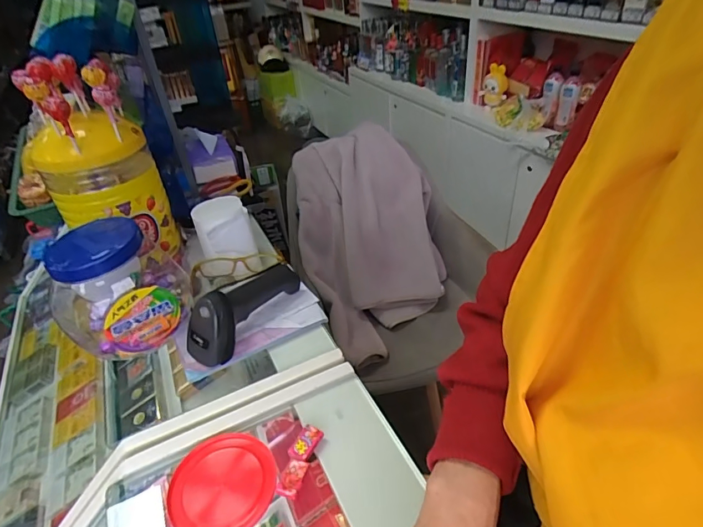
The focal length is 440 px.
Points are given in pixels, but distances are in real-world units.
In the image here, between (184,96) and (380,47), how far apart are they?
131.1 cm

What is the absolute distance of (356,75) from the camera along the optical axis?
2.44 m

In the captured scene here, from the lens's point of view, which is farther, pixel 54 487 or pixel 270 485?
pixel 54 487

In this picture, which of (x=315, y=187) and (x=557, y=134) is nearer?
(x=315, y=187)

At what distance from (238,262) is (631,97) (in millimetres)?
575

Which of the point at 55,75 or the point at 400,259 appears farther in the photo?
the point at 400,259

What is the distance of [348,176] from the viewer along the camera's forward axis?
1.20 m

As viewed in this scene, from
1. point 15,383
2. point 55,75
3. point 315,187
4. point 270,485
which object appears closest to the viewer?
point 270,485

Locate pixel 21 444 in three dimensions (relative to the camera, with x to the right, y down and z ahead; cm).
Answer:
(-57.6, 31.6, 76.4)

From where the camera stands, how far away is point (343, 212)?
1.19 m

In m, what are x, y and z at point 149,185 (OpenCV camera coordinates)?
(-0.273, -0.105, 0.592)

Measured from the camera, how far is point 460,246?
122.3 cm

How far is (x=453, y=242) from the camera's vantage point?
48.31 inches

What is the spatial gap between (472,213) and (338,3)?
171.1cm

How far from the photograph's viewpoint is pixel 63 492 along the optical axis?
675mm

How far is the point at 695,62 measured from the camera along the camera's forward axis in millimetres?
177

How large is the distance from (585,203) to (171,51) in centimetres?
115.6

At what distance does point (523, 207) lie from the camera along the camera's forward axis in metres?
1.46

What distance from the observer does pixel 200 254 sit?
0.68 metres

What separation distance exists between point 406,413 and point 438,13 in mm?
1523

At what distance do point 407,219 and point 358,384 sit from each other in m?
0.76

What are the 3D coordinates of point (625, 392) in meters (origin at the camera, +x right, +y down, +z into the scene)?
(0.111, 0.053, 0.178)

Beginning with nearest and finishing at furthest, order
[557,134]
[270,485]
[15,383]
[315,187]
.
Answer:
[270,485] < [15,383] < [315,187] < [557,134]
